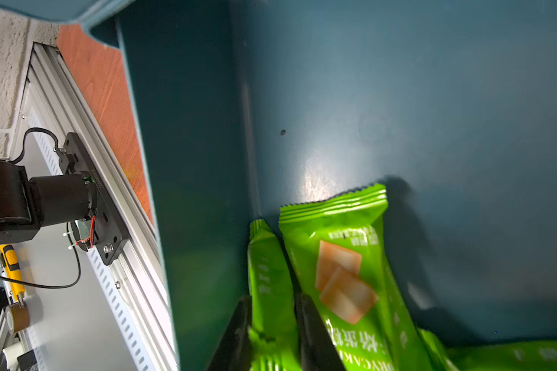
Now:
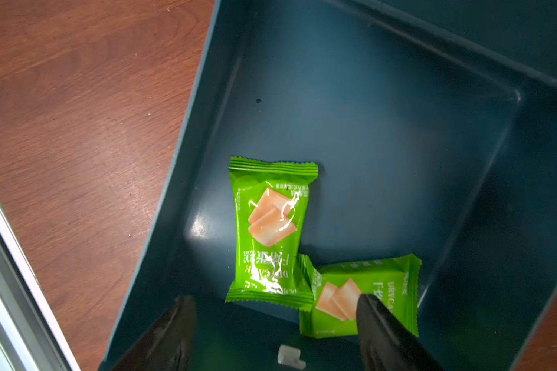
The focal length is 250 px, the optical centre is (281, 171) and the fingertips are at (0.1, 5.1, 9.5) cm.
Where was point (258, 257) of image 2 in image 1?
[346, 339]
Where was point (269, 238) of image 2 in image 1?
[350, 311]
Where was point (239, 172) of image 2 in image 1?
[288, 226]
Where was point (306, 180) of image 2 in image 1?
[368, 217]
